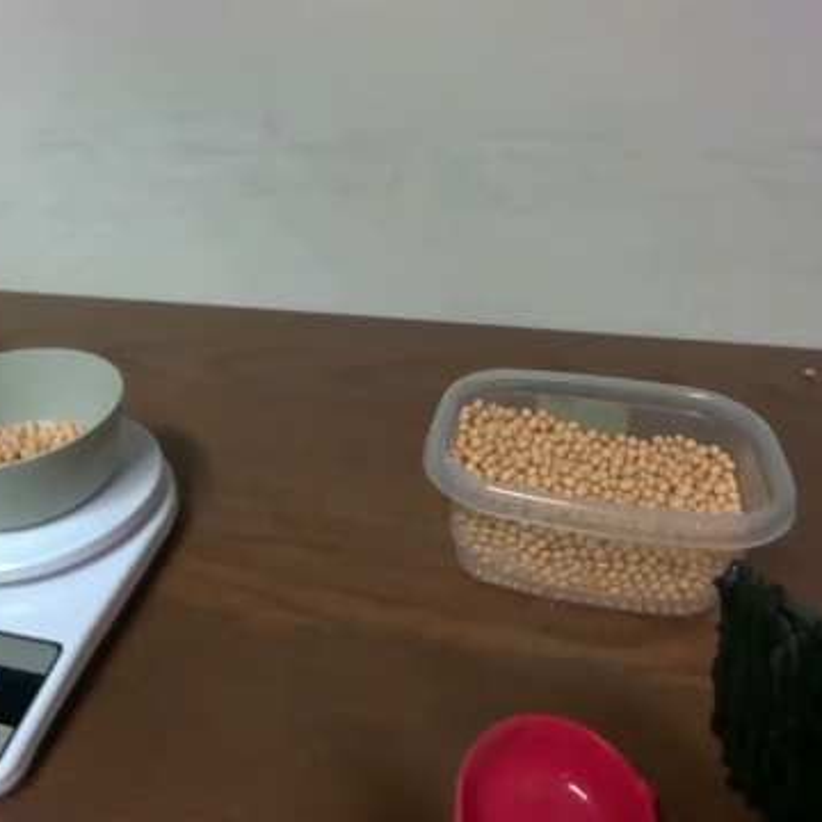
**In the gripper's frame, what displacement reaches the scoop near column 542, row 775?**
The hand-frame displacement from the fingertips to the scoop near column 542, row 775 is 7.8 centimetres right, 16.0 centimetres down and 11.6 centimetres forward.

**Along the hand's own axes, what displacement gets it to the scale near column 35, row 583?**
The fingertips will meet the scale near column 35, row 583 after a gripper-frame move of 13.8 centimetres left, 14.9 centimetres down and 21.0 centimetres forward.

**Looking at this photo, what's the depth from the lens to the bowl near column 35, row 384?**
From the lens, the bowl near column 35, row 384 is about 42.3 centimetres away.

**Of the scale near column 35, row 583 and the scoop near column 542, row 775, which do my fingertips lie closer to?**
Of the scoop near column 542, row 775 and the scale near column 35, row 583, the fingertips are closer to the scoop.

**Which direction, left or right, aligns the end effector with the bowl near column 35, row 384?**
Relative to the end effector, the bowl near column 35, row 384 falls on the left.

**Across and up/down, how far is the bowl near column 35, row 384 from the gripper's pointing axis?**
The in-plane displacement from the gripper axis to the bowl near column 35, row 384 amounts to 16.7 centimetres left and 9.3 centimetres down.

